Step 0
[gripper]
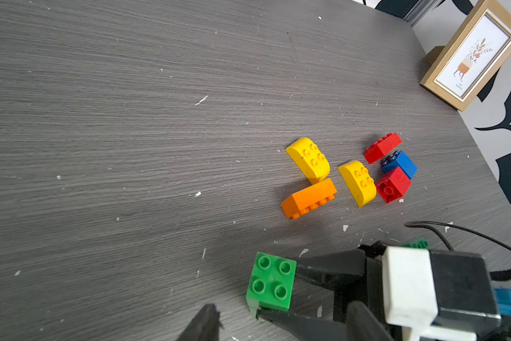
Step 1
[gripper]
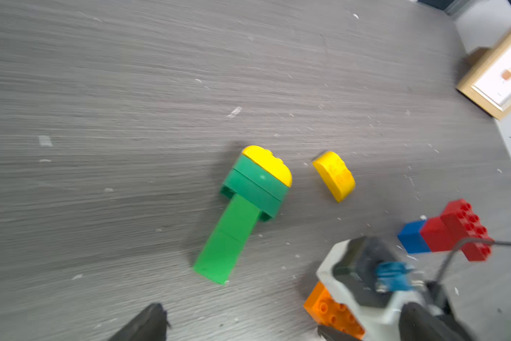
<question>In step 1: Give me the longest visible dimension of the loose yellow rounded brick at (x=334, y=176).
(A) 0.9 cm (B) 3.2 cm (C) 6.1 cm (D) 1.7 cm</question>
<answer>(C) 6.1 cm</answer>
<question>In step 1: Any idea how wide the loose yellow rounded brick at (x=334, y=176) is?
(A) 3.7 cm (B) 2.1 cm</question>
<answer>(A) 3.7 cm</answer>
